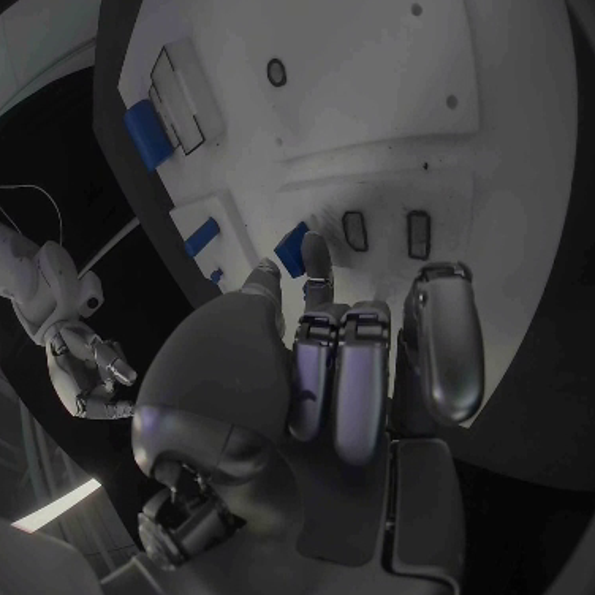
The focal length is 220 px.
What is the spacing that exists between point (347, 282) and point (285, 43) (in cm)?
12.9

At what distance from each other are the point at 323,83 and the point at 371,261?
8.4 centimetres

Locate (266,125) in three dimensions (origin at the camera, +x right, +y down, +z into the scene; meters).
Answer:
(-0.017, -0.080, 0.109)

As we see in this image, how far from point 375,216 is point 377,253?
2.1cm

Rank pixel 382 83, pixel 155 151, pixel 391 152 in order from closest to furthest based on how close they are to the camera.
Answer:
1. pixel 382 83
2. pixel 391 152
3. pixel 155 151

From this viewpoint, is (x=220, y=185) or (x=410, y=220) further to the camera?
(x=220, y=185)

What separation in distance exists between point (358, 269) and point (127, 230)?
1507mm

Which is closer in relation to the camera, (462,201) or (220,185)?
(462,201)

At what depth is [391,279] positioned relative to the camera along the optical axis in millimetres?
134

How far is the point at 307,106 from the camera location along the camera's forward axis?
0.294ft

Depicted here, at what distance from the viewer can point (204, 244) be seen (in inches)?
7.62

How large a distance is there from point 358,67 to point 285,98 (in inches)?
1.63

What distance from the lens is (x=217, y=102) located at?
123 millimetres

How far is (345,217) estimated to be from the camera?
119mm

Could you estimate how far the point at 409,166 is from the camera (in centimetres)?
8.8

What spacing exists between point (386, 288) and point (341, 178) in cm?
6.7

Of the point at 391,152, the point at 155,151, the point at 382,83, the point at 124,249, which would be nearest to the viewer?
the point at 382,83

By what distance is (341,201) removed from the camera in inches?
4.52

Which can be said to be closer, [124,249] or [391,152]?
[391,152]

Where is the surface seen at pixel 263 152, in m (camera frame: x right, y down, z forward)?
(-0.022, -0.080, 0.133)

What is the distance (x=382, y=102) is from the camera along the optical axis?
2.79 inches

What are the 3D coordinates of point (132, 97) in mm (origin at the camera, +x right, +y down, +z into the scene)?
(-196, -194, 165)

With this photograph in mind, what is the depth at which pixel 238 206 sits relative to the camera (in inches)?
7.31
